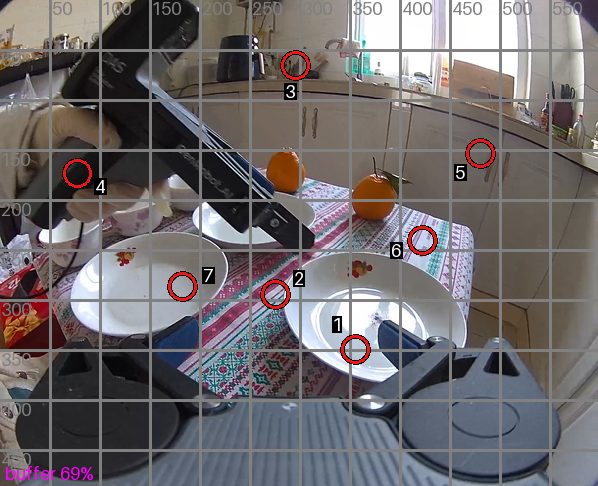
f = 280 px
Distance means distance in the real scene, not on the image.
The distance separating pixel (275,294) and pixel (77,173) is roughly 23.1 cm.
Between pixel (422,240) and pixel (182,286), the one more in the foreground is pixel (182,286).
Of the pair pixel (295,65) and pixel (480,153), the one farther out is pixel (295,65).
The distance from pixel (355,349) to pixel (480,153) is 100.0 cm.
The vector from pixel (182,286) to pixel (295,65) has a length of 176.2 cm.
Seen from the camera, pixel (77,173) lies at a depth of 13.0 cm.
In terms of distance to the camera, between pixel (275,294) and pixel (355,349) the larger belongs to pixel (275,294).
